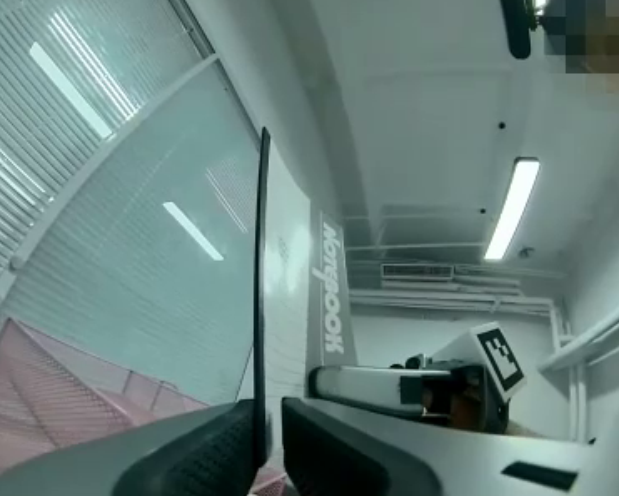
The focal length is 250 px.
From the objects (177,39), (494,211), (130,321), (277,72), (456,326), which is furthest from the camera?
(456,326)

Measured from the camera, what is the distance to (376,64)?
5.806ft

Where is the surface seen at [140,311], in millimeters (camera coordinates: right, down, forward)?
(-520, 195, 656)

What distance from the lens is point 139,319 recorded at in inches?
25.49

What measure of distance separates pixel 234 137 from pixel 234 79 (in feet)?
1.028

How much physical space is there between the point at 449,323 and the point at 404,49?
3.023 metres

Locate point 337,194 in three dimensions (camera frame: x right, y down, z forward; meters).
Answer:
(0.333, -0.616, 2.921)

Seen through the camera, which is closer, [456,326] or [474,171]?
[474,171]

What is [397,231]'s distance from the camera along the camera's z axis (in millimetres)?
3184

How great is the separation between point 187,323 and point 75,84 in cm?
86.5

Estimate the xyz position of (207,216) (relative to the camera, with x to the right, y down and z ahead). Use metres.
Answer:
(-0.412, -0.136, 0.973)

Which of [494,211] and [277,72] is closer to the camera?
[277,72]

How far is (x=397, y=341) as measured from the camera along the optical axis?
10.383 feet

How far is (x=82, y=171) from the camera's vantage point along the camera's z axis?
1.604 feet

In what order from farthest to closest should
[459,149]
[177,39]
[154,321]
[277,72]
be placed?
1. [459,149]
2. [277,72]
3. [177,39]
4. [154,321]

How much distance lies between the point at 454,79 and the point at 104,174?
2363 mm

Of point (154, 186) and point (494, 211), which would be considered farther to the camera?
point (494, 211)

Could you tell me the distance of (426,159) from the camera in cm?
234.3

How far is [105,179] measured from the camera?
1.837 feet

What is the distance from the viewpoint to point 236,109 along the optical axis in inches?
46.22

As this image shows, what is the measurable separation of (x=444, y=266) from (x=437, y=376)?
3.277 metres

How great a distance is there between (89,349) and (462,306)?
3598 millimetres

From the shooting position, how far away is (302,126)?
1.994 metres
